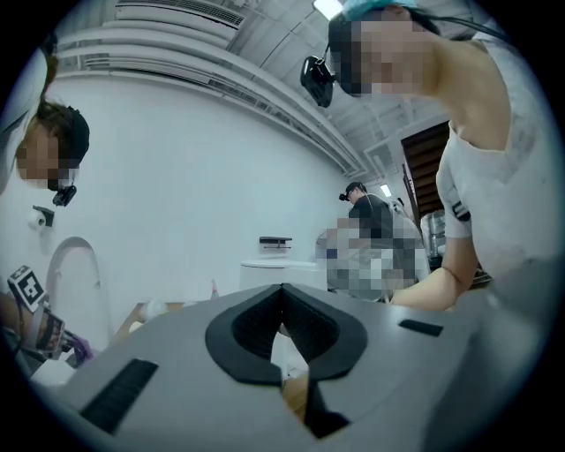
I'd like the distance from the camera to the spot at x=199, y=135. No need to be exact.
Approx. 88 centimeters
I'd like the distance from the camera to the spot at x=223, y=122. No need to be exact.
Approx. 105 centimeters
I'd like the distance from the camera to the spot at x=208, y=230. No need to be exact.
Approx. 85 centimeters
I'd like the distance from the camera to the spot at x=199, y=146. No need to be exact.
Approx. 88 centimeters
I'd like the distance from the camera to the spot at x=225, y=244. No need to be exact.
Approx. 90 centimeters
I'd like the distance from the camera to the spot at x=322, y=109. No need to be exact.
Approx. 151 centimeters
